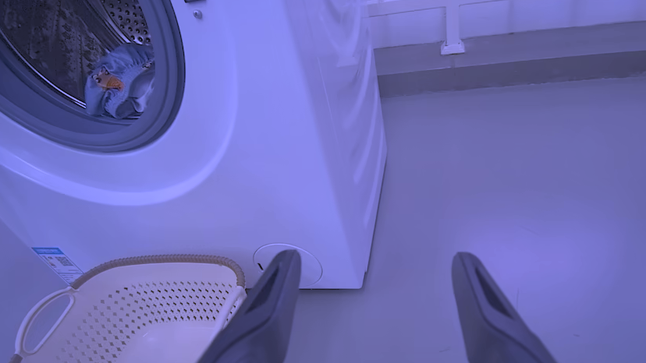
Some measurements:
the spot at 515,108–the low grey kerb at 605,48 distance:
12.1 inches
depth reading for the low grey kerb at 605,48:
37.0 inches
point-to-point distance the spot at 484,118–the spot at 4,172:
36.9 inches
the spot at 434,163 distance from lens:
32.8 inches
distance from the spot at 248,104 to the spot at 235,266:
8.8 inches
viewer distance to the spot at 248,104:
16.5 inches
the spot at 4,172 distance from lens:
22.5 inches
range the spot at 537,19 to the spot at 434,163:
26.9 inches
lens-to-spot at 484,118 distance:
36.5 inches
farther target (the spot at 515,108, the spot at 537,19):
the spot at 537,19
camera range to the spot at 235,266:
20.5 inches
